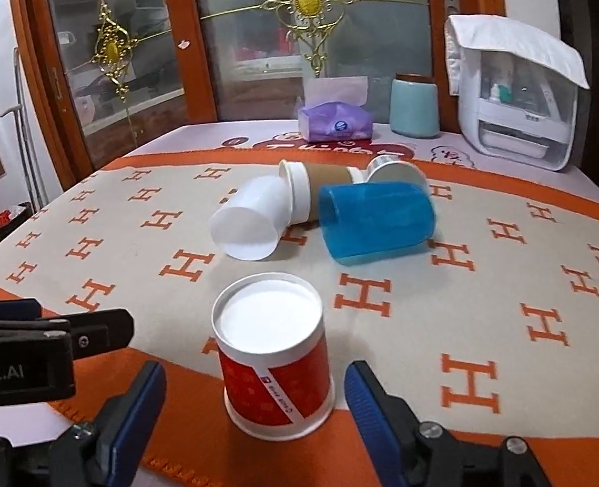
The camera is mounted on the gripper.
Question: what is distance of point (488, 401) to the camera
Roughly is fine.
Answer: 17 cm.

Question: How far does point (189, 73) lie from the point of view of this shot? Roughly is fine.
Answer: 79 cm.

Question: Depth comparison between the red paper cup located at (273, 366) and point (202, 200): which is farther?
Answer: Point (202, 200).

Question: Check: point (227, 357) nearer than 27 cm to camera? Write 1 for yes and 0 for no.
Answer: 1

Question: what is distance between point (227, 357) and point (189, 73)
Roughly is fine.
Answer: 89 cm.

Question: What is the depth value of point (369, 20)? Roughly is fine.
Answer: 64 cm.

